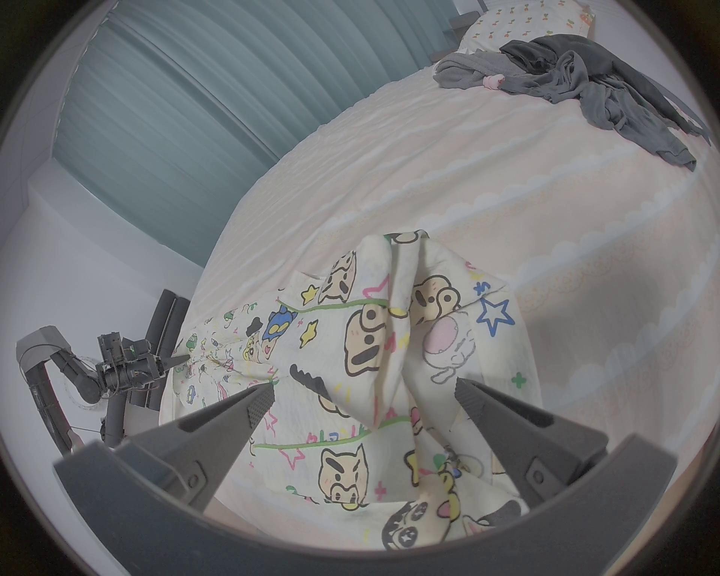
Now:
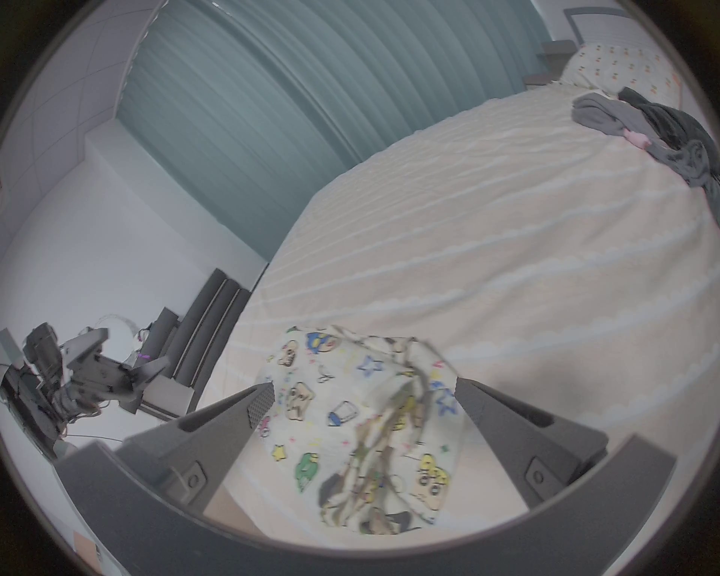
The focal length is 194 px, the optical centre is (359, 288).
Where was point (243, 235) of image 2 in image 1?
[185, 251]
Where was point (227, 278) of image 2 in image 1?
[176, 297]
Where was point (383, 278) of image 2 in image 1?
[252, 264]
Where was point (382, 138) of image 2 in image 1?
[294, 135]
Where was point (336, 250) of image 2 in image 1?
[237, 249]
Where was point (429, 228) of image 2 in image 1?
[284, 217]
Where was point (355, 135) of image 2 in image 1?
[270, 137]
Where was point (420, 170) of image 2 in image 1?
[302, 166]
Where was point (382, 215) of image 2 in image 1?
[266, 213]
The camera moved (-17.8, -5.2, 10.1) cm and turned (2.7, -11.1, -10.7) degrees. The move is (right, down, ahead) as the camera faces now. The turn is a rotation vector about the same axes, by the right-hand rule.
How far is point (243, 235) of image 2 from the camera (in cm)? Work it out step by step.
In image 1: (185, 251)
Lens distortion: too large to triangulate
Depth ≈ 204.3 cm
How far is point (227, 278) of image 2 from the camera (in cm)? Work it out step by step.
In image 1: (176, 297)
Lens distortion: too large to triangulate
Depth ≈ 188.1 cm
